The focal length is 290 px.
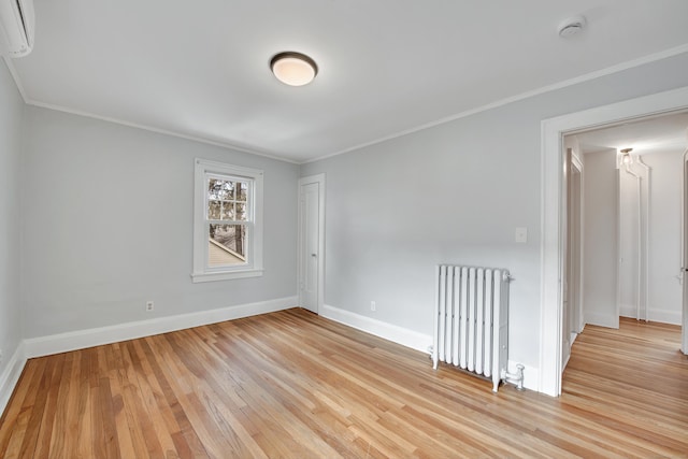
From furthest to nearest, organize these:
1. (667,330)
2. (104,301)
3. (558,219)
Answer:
(667,330), (104,301), (558,219)

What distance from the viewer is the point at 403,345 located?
329 cm

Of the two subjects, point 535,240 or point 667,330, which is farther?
point 667,330

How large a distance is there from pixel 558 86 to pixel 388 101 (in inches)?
52.7

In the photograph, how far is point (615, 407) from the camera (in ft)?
6.91

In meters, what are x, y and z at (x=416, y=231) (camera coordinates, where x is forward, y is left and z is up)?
(3.24, -0.82, -0.02)

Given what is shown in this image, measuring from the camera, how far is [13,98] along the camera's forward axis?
2328mm

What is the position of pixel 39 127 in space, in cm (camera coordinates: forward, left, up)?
(286, 302, 101)

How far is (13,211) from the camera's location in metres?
2.46

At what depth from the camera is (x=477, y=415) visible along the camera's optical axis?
2027 mm

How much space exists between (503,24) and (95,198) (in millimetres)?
4022

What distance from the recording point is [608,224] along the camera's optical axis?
402 centimetres

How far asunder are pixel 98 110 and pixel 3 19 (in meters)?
1.85

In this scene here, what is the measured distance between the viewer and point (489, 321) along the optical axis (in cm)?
243

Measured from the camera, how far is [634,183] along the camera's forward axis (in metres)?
4.34

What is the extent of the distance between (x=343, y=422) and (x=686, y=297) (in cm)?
382

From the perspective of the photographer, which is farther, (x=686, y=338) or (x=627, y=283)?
(x=627, y=283)

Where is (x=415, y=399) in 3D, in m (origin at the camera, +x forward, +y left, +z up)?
(2.22, -0.55, -1.31)

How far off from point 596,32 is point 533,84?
59cm

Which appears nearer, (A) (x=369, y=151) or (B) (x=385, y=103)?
(B) (x=385, y=103)

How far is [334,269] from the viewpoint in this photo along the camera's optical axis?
169 inches

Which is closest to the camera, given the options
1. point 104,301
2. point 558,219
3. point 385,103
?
point 558,219

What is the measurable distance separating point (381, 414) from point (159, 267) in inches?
122
